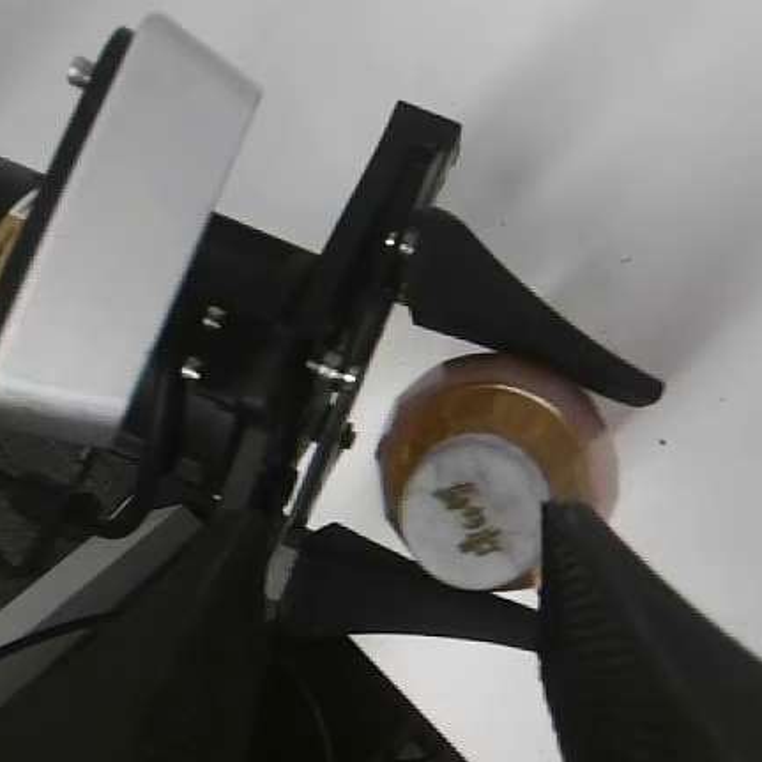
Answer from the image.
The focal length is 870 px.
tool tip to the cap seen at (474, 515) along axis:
4.6 centimetres
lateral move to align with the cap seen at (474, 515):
1.5 centimetres to the right
